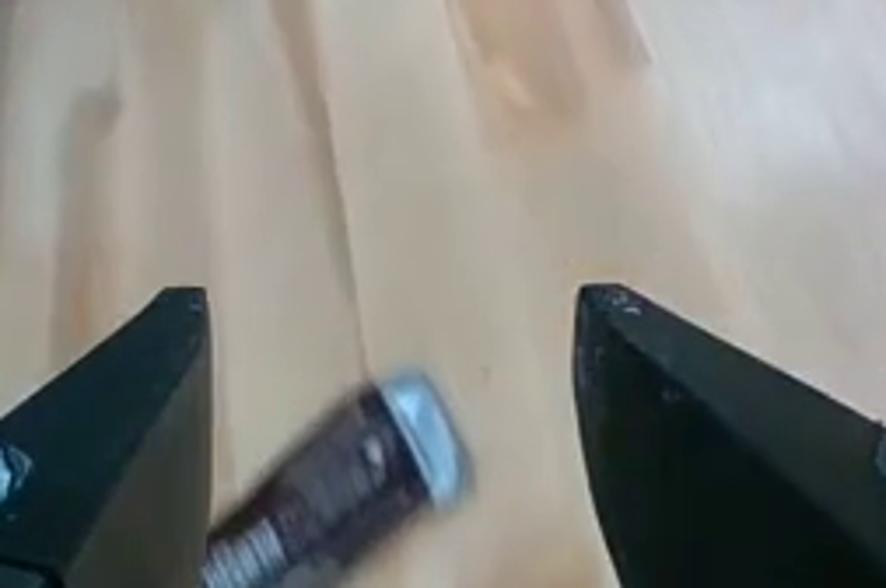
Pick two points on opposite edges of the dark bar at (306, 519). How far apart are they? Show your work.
Actual size: about 2.8 cm
Opposite edges: (271, 472), (349, 576)
Apparent size = sqrt((349 - 271)^2 + (576 - 472)^2) = 130 px
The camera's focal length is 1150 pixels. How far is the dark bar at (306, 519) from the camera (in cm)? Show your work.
Depth = focal length * actual size / apparent size = 1150 * 2.8 / 130 = 24.8 cm
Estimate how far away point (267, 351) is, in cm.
29.1
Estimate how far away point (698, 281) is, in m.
0.21
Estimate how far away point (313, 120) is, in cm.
32.0
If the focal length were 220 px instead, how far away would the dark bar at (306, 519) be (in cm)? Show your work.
Depth = focal length * actual size / apparent size = 220 * 2.8 / 130 = 4.7 cm
